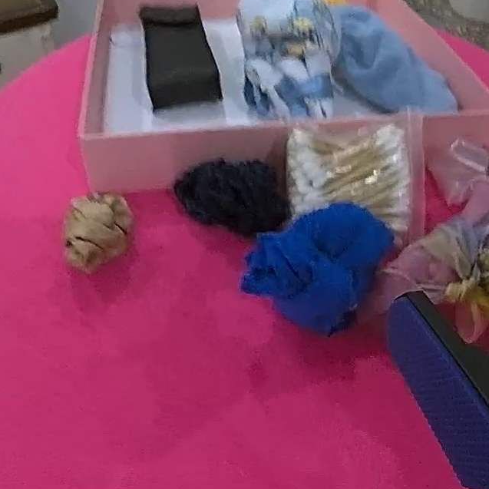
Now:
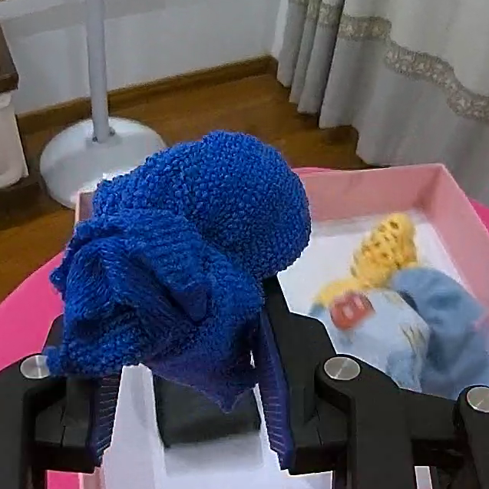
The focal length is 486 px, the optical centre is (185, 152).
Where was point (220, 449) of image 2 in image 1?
[192, 112]
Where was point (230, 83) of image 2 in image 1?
hidden
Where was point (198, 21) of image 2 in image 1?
out of view
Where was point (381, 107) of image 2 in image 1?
hidden
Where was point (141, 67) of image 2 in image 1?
hidden
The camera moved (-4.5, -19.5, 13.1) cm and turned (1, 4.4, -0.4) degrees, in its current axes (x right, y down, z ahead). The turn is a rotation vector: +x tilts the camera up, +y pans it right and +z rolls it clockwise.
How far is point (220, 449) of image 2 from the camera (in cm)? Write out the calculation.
Same point in image 1: (192, 112)
Lens distortion: too large to triangulate
Estimated depth ≈ 24.5 cm
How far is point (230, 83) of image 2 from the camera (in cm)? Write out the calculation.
Same point in image 1: hidden, so can't triangulate
Estimated depth ≈ 195.3 cm
